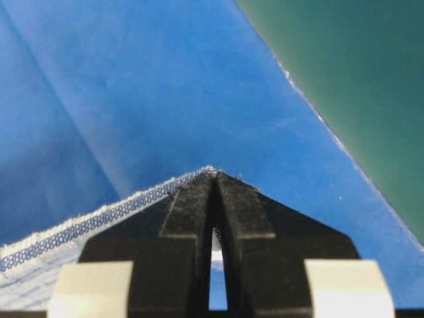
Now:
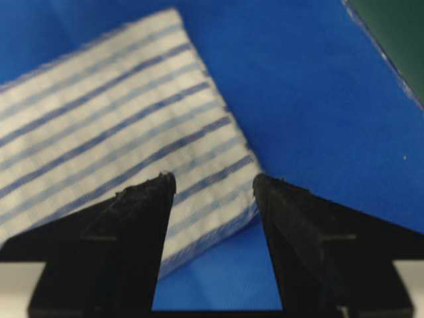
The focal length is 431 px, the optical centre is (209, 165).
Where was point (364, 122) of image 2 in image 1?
[306, 171]
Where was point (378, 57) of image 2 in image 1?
[316, 119]
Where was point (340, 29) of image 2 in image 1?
[285, 97]
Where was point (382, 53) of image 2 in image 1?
[319, 115]
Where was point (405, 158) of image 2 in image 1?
[339, 197]
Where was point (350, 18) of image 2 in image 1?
[293, 88]
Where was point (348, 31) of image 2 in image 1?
[291, 99]
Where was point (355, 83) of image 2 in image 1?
[298, 140]
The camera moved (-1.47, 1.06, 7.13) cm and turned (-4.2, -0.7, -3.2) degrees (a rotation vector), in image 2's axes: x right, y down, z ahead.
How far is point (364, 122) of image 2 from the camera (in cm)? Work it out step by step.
In image 1: (306, 171)
Lens distortion: small
Without the rotation = (306, 171) rotated by (4.2, 0.7, 3.2) degrees = (312, 145)
Disparity in x = 312 − 364 = -52 px
Pixels from centre = 312 − 209 = 103 px
Depth = (focal length × move right − pixels from centre × move ahead) / disparity = (431 × (-1.47) − 103 × 7.13) / (-52) = (-633.57 − 734.39) / (-52) = -1367.96 / (-52) = 26.3 cm
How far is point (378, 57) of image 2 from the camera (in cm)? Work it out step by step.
In image 1: (316, 119)
Lens distortion: small
Without the rotation = (316, 119) rotated by (4.2, 0.7, 3.2) degrees = (326, 93)
Disparity in x = 326 − 378 = -52 px
Pixels from centre = 326 − 209 = 117 px
Depth = (focal length × move right − pixels from centre × move ahead) / disparity = (431 × (-1.47) − 117 × 7.13) / (-52) = (-633.57 − 834.21) / (-52) = -1467.78 / (-52) = 28.2 cm
